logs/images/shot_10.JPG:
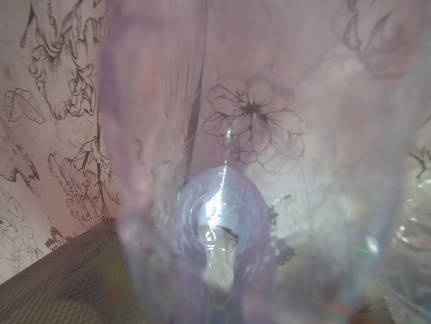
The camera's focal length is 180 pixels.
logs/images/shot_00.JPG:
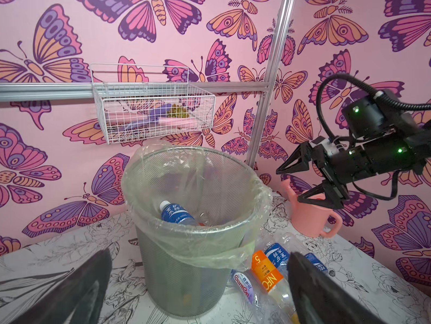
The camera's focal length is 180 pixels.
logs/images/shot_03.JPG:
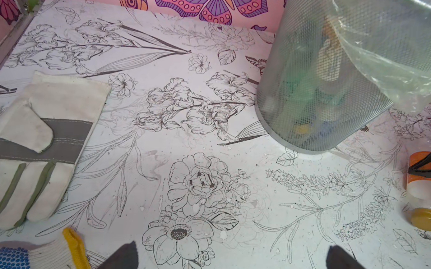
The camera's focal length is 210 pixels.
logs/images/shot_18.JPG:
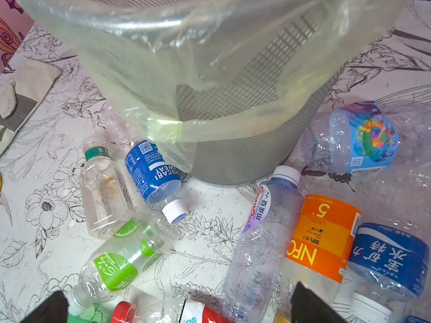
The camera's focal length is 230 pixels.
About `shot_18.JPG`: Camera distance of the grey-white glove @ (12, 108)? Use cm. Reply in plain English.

I'd estimate 45.1 cm.

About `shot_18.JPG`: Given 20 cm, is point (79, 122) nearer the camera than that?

nope

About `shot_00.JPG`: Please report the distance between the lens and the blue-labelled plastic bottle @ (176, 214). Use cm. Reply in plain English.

Somewhere near 40.9 cm.

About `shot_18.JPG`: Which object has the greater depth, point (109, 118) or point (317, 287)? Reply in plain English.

Point (109, 118) sits farther back.

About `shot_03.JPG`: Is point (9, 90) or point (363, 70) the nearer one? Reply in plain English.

It's point (363, 70).

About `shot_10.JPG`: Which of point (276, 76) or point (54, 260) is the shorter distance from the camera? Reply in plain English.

Point (276, 76) sits closer.

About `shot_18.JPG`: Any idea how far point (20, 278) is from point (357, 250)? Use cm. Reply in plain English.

Roughly 48.3 cm.

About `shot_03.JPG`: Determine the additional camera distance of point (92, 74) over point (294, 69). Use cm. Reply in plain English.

That's about 12.8 cm.

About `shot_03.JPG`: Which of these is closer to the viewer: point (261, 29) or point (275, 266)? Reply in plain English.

Point (275, 266), by the look of it.

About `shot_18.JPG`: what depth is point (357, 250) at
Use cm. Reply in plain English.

Its depth is about 27.4 cm.

